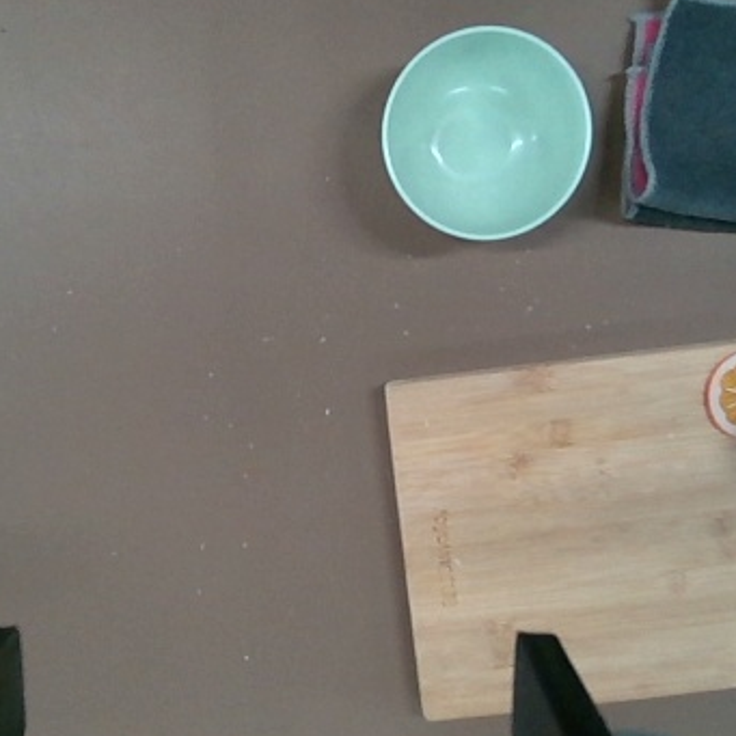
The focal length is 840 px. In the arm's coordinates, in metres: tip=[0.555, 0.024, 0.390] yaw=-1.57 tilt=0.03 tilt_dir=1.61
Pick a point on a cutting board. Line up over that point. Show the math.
Cutting board: at (577, 506)
Spot straight below the gripper: (326, 369)
Error right in the image ≈ 0.163 m
Error up in the image ≈ -0.091 m
Image right, in the arm's axes = (cos(yaw), sin(yaw)) = (cos(-1.57), sin(-1.57)) = (0.001, -1.000)
Image up, in the arm's axes = (-sin(yaw), cos(yaw)) = (1.000, 0.001)
Move = error right · image right + error up · image up = 0.163 · (0.001, -1.000) + (-0.091) · (1.000, 0.001) = (-0.091, -0.163) m
Goal = tip + move = (0.555, 0.024) + (-0.091, -0.163) = (0.464, -0.139) m
Distance to move = √((-0.091)² + (-0.163)²) = 0.187 m
Lined up before moving (within 0.02 m)? 0.187 ≥ 0.02, so no
